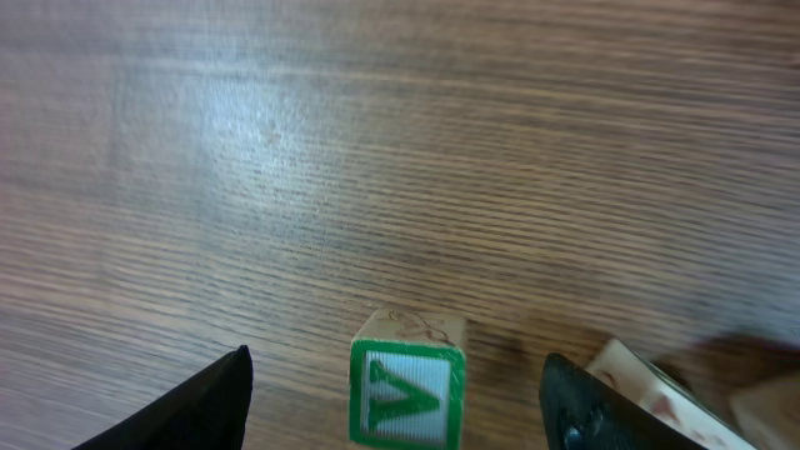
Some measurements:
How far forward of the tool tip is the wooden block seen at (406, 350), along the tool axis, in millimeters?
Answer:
7 mm.
